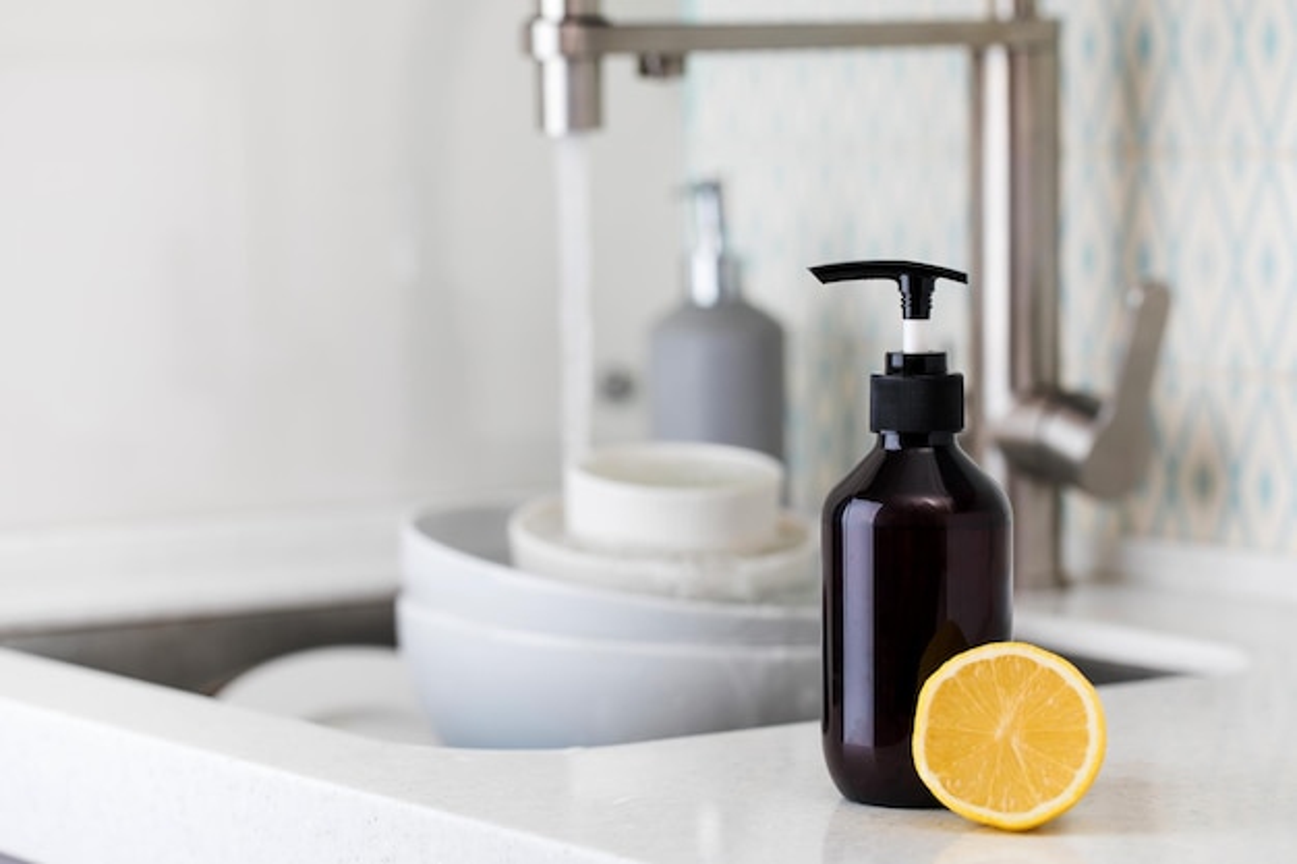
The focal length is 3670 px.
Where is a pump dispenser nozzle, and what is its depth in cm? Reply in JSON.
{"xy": [914, 363], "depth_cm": 129.2}
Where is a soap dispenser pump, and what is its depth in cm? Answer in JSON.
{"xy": [904, 556], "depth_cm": 128.1}
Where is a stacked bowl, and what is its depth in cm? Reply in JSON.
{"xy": [616, 606], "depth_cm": 155.7}
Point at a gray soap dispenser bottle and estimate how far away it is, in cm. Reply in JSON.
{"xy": [715, 349], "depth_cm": 192.0}
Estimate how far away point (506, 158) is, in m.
2.07
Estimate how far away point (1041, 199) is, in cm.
176.4
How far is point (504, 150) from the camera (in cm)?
207.2
